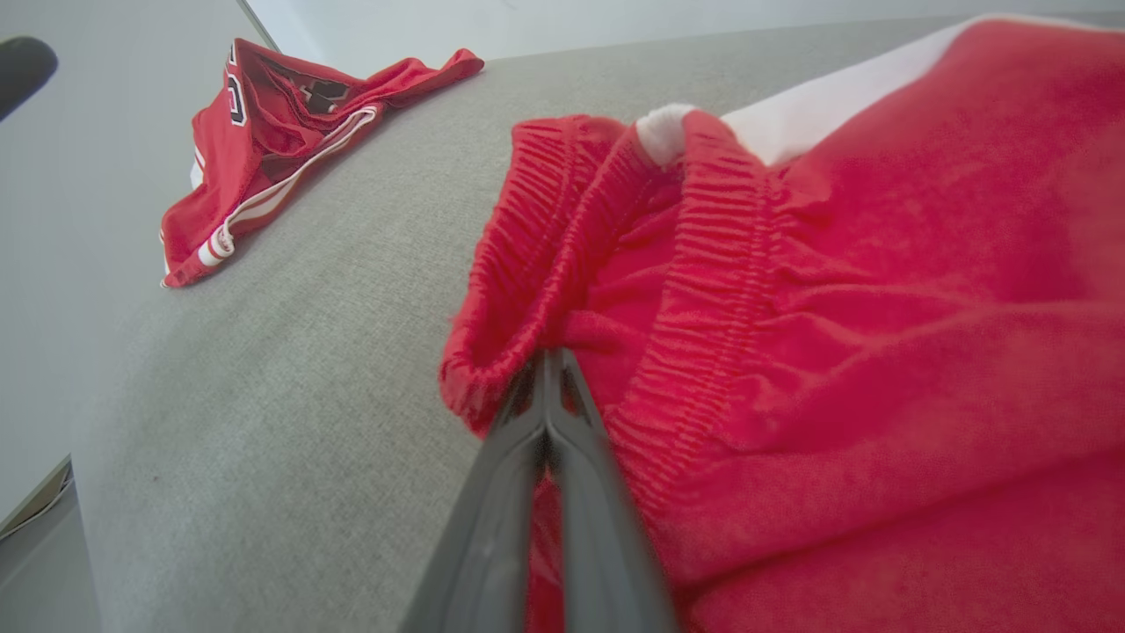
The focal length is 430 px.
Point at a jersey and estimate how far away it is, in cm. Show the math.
Position in the image: (290, 124)
Opposite edges: (230, 50), (319, 167)
Span in the image = √((319 - 230)² + (167 - 50)²) = 147 px
Real span ≈ 10.0 cm
Distance from the camera = focal length × real span / span in the image = 430 × 10.0 / 147 = 29.3 cm
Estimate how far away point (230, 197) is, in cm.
29.5
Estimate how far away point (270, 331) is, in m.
0.196
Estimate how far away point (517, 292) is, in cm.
10.7
